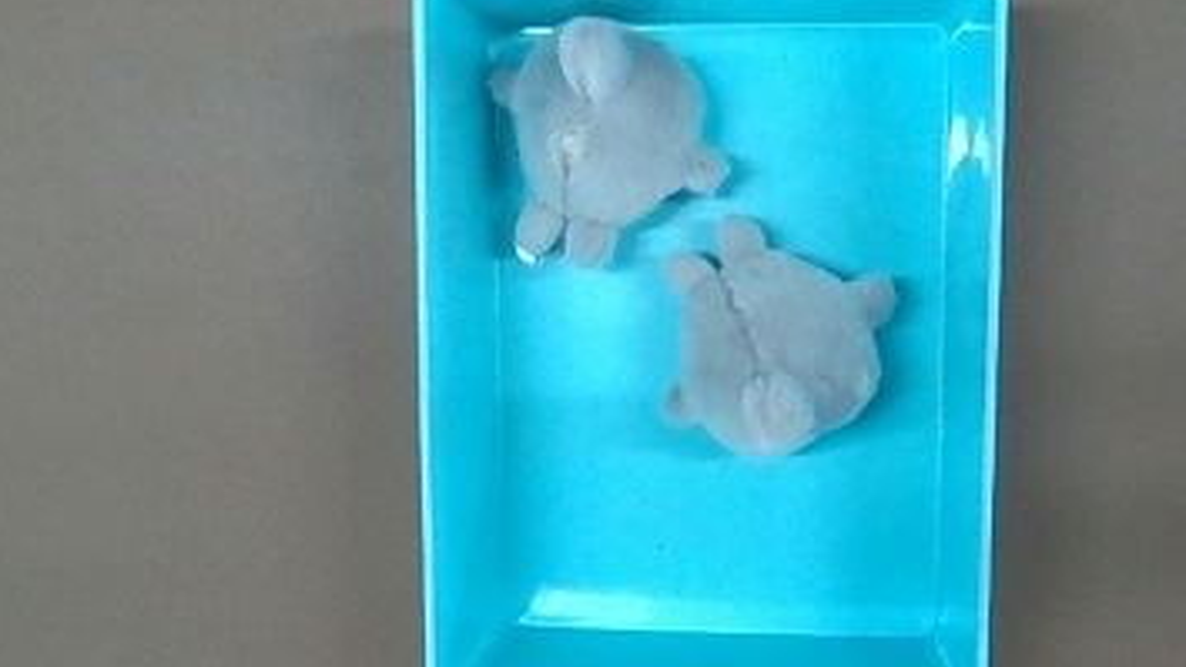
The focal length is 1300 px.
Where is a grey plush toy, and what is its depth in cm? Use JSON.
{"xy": [782, 363], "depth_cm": 57.6}
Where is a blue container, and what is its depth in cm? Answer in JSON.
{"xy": [624, 574], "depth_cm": 65.6}
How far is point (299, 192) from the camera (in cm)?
64.5
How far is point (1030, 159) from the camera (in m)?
0.619
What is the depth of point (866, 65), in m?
0.619
